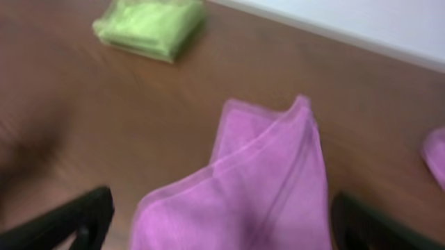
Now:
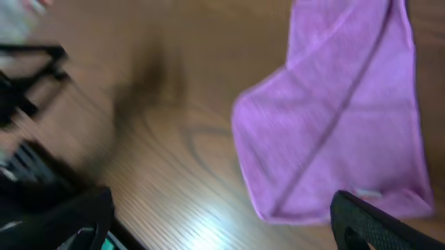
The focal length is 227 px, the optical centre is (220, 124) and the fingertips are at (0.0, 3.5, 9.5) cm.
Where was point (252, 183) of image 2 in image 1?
out of view
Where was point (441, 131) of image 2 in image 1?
out of view
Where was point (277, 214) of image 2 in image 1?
out of view
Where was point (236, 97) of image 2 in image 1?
[145, 195]
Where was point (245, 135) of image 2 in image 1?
[145, 245]
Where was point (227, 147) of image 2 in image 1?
out of view
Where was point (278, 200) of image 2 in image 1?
out of view
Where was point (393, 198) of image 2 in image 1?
out of view
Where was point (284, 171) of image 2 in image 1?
out of view
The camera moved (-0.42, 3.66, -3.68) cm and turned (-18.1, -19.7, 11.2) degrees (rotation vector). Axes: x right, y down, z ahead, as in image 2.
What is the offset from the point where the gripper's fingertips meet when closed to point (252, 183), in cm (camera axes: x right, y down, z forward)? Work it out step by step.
In image 1: out of view, so can't triangulate
Depth ≈ 26.2 cm
Right of the camera = (x − centre x) × depth / focal length = (252 − 220) × 26.2 / 227 = 3.7 cm
Down from the camera = (y − centre y) × depth / focal length = (183 − 124) × 26.2 / 227 = 6.8 cm
Offset = (right, down, depth) − fingertips = (3.7, 6.8, 26.2) − (0.0, 3.5, 9.5) = (3.7, 3.3, 16.7) cm
Would closing now pinch that exact spot? no
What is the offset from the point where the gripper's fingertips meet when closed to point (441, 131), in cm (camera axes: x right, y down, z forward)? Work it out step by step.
In image 1: out of view, so can't triangulate
Depth ≈ 22.0 cm
Right of the camera ≈ 21.8 cm
Down from the camera ≈ 0.7 cm
Offset = (right, down, depth) − fingertips = (21.8, 0.7, 22.0) − (0.0, 3.5, 9.5) = (21.8, -2.8, 12.5) cm
Would closing now pinch that exact spot? no
